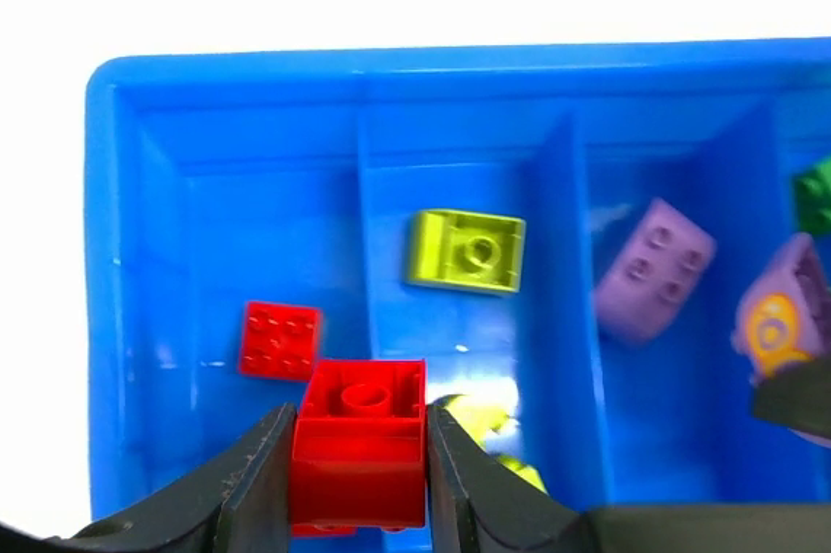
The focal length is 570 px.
> Which direction word would mislead someone about where the red lego at column 283, row 333 is relative to the purple brick at column 651, row 278, left or right?
right
> Suppose the red lego at column 283, row 333 is to be moved into the purple brick at column 651, row 278's column of the photo. Is the needed shift toward the left?
no
